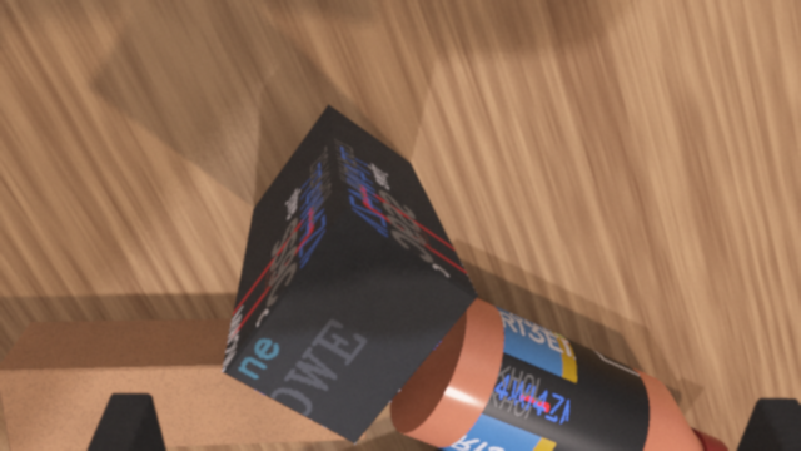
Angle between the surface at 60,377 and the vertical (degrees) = 87
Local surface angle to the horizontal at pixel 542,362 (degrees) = 55
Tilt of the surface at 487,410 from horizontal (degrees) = 8
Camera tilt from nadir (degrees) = 22
